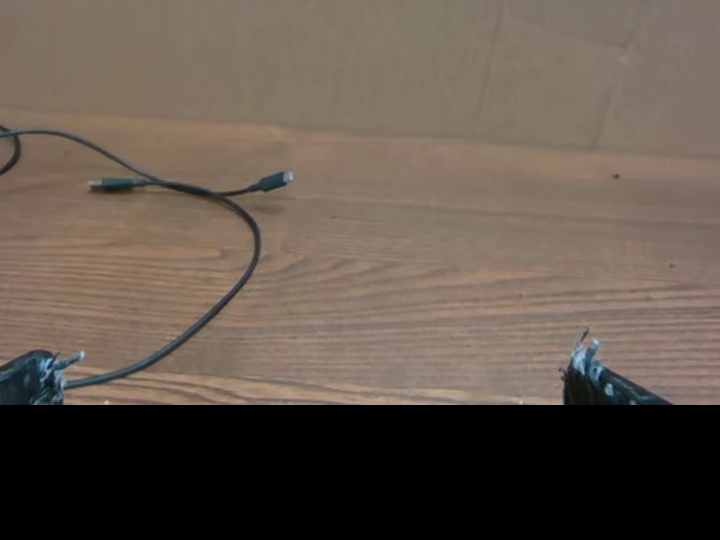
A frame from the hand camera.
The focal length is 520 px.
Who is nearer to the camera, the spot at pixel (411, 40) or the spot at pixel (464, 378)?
The spot at pixel (464, 378)

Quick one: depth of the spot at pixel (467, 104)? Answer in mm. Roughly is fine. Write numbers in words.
Six hundred ten millimetres

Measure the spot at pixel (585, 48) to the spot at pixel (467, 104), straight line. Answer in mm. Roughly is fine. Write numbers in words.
One hundred thirty-seven millimetres

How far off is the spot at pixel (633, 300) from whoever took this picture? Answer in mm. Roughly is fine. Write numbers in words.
Three hundred ninety-seven millimetres

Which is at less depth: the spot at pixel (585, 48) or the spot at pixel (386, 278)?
The spot at pixel (386, 278)

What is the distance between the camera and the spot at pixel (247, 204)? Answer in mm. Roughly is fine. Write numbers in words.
Four hundred fifty-six millimetres

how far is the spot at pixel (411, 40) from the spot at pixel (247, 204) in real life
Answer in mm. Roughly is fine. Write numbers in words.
Two hundred sixty-six millimetres

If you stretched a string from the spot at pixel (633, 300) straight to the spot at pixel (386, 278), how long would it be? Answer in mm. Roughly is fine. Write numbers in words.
One hundred eighty-three millimetres

